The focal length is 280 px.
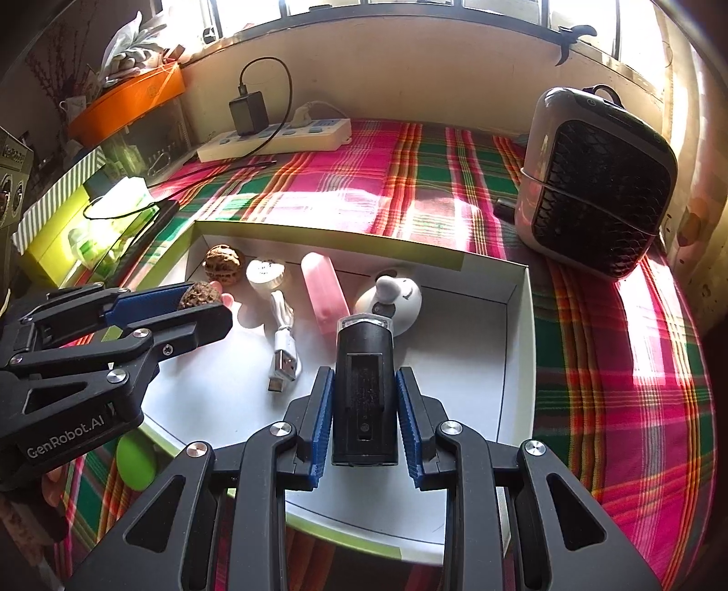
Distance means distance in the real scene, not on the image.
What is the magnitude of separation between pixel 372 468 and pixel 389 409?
0.039 meters

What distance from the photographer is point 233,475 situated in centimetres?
6.3

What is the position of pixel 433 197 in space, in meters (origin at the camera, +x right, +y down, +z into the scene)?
(0.065, -0.098, 0.236)

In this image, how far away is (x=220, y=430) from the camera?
128 mm

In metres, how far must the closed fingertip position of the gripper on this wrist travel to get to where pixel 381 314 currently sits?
0.036

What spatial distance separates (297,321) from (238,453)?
0.338 feet

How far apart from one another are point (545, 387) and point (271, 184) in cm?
30.8

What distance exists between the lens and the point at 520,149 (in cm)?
31.8

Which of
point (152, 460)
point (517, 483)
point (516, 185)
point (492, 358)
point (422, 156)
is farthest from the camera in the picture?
point (422, 156)

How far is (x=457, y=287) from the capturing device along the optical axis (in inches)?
6.47

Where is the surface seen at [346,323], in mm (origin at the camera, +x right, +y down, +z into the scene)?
(-7, 8, 127)

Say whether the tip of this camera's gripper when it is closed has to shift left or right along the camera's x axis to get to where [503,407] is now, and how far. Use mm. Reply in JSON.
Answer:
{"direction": "right", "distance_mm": 71}

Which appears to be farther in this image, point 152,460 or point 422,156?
point 422,156

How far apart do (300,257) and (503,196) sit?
208 millimetres

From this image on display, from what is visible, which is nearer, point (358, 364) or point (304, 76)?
point (358, 364)

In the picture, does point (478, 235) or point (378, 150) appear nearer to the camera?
point (478, 235)

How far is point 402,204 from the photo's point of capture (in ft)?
0.768

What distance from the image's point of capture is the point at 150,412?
13.3 centimetres

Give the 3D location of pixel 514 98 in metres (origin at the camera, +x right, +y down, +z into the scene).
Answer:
(0.236, -0.320, 0.296)

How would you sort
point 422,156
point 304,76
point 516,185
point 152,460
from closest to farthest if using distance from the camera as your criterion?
point 152,460
point 516,185
point 422,156
point 304,76

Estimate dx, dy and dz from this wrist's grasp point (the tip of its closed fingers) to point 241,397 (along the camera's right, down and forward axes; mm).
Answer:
(-68, 15, 10)

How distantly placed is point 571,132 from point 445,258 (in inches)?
4.61

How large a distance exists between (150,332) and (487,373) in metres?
0.159

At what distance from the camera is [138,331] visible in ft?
0.268

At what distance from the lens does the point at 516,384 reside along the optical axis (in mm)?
115

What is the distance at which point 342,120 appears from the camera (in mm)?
337

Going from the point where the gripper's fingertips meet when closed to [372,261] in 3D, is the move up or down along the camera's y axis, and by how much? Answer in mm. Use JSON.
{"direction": "up", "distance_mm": 63}
